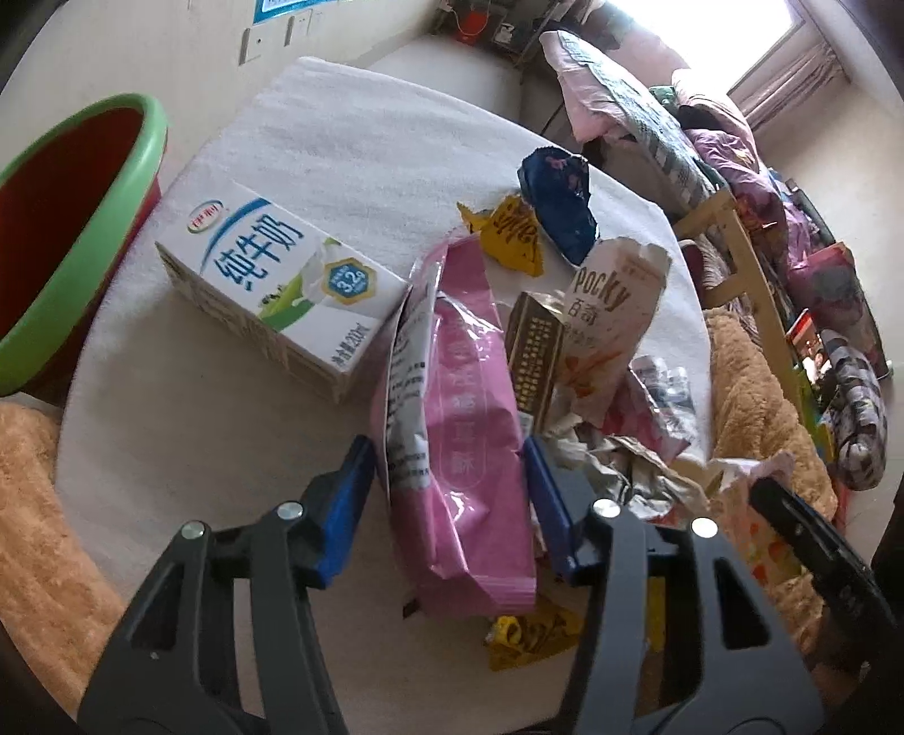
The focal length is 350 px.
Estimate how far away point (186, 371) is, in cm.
12.5
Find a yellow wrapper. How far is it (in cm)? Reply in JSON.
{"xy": [511, 235], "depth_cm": 20.3}
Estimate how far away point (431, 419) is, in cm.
10.5
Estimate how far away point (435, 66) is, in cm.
127.5
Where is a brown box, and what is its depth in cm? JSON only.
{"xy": [534, 357], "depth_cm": 14.5}
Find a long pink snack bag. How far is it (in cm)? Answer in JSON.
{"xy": [463, 430], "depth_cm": 10.7}
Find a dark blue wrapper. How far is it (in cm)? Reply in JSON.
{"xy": [556, 204], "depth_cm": 23.9}
